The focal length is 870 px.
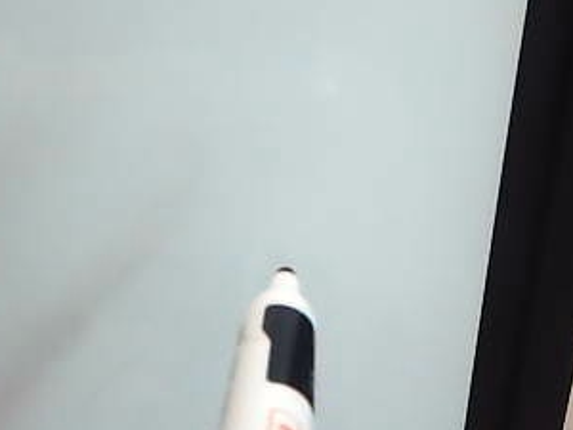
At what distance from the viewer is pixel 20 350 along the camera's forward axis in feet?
1.14

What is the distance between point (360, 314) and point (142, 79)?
121mm

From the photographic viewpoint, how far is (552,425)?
0.34m

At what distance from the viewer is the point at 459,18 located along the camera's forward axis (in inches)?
11.09

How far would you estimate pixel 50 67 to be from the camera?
0.30m

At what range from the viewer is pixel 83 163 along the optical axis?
0.31 meters

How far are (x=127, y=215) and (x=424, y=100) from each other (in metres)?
0.12

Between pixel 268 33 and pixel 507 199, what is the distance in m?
0.10

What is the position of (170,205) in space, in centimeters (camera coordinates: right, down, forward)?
(-4.2, -0.3, 31.8)

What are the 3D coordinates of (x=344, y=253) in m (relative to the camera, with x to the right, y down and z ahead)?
(0.022, 0.014, 0.324)

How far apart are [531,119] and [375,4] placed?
0.07 meters

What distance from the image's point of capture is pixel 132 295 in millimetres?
335

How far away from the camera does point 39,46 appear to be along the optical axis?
0.961 feet

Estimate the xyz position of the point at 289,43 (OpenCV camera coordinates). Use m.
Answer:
(0.001, -0.057, 0.288)

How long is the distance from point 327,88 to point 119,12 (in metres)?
0.07

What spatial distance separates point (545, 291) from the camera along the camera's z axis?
0.31 meters

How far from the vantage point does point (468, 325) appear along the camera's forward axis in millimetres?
336

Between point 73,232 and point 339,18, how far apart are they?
126mm
